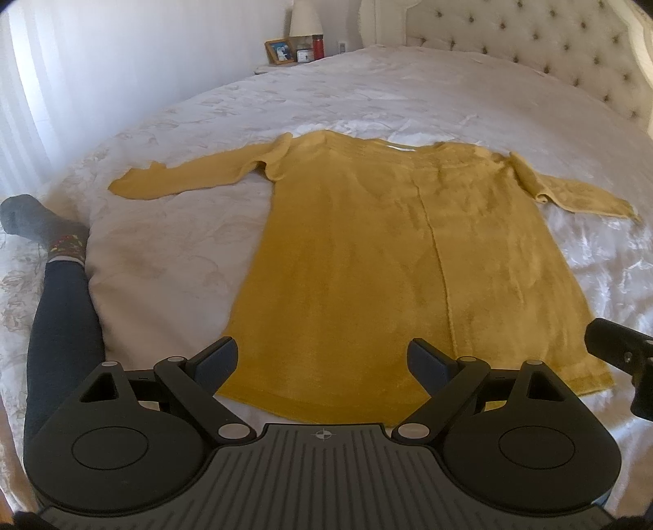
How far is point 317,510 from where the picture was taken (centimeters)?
3.9 centimeters
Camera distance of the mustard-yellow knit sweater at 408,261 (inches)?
11.8 inches
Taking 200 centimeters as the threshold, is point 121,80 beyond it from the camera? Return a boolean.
False
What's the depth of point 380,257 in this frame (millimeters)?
306 millimeters
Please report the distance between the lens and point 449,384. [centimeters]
7.8 centimeters
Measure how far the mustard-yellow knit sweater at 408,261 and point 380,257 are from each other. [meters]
0.029 meters
